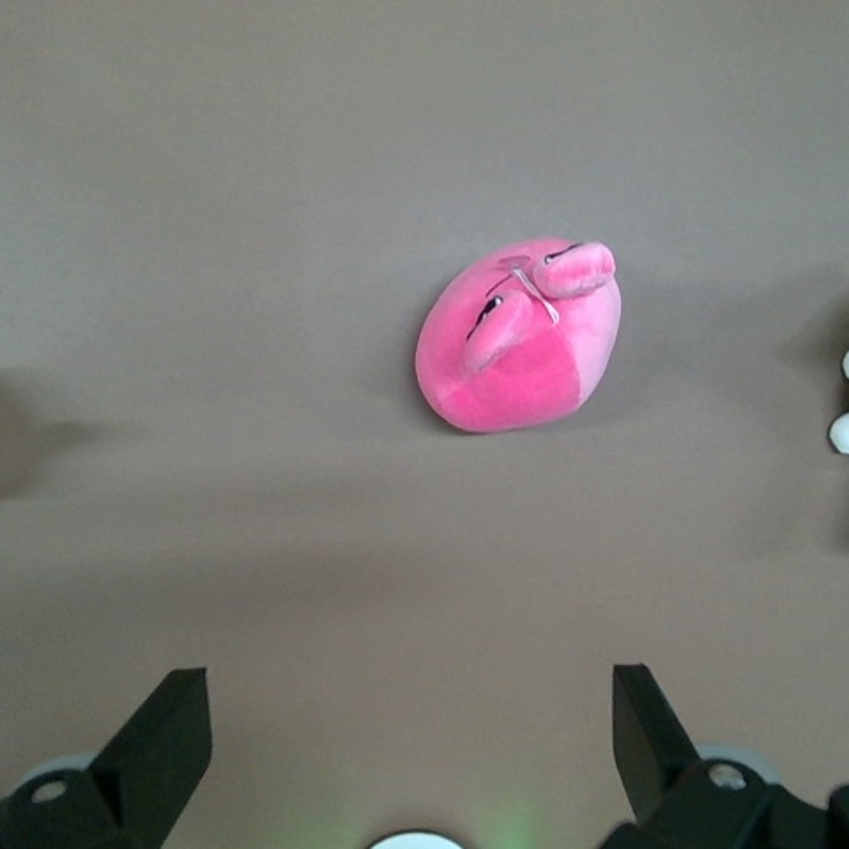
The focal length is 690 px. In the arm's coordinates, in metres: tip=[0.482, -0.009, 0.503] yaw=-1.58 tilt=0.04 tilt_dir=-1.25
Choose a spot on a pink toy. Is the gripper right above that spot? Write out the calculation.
Pink toy: at (517, 335)
Where the gripper would land: (421, 435)
Error right in the image ≈ 0.074 m
Error up in the image ≈ 0.092 m
Image right, in the arm's axes = (cos(yaw), sin(yaw)) = (cos(-1.58), sin(-1.58)) = (-0.009, -1.000)
Image up, in the arm's axes = (-sin(yaw), cos(yaw)) = (1.000, -0.009)
Move = error right × image right + error up × image up = 0.074 × (-0.009, -1.000) + 0.092 × (1.000, -0.009) = (0.091, -0.075) m
Goal = tip + move = (0.482, -0.009) + (0.091, -0.075) = (0.573, -0.084) m
Length of the move = √(0.091² + (-0.075)²) = 0.118 m
Lined up (within 0.02 m)? 0.118 ≥ 0.02, so no
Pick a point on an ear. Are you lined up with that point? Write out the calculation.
Ear: at (572, 273)
Where the gripper would land: (421, 435)
Error right in the image ≈ 0.109 m
Error up in the image ≈ 0.134 m
Image right, in the arm's axes = (cos(yaw), sin(yaw)) = (cos(-1.58), sin(-1.58)) = (-0.009, -1.000)
Image up, in the arm's axes = (-sin(yaw), cos(yaw)) = (1.000, -0.009)
Move = error right × image right + error up × image up = 0.109 × (-0.009, -1.000) + 0.134 × (1.000, -0.009) = (0.133, -0.110) m
Goal = tip + move = (0.482, -0.009) + (0.133, -0.110) = (0.615, -0.119) m
Length of the move = √(0.133² + (-0.110)²) = 0.173 m
Lined up (within 0.02 m)? 0.173 ≥ 0.02, so no
